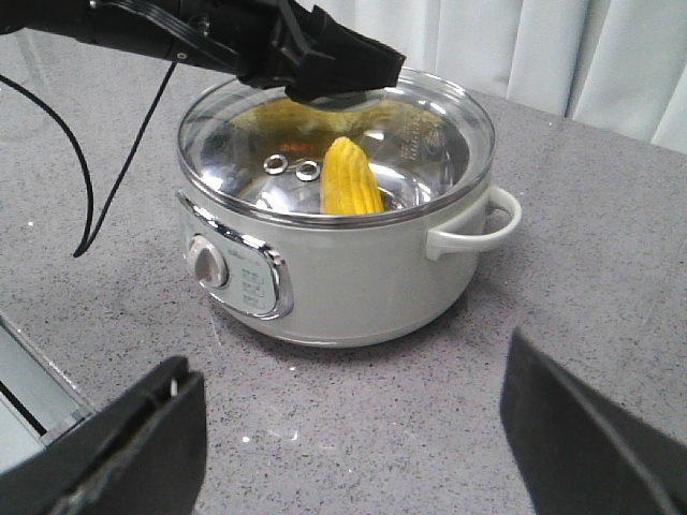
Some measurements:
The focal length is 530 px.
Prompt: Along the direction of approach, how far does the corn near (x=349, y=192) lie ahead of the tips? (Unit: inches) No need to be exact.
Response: 12in

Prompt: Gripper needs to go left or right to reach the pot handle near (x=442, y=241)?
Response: right

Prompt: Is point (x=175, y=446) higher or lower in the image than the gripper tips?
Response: lower

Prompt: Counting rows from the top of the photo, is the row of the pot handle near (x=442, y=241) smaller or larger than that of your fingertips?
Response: smaller

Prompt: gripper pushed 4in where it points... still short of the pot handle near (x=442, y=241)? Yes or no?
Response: yes

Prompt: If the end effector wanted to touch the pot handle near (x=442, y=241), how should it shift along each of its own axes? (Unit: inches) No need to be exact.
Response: right by 2in, down by 2in, forward by 9in

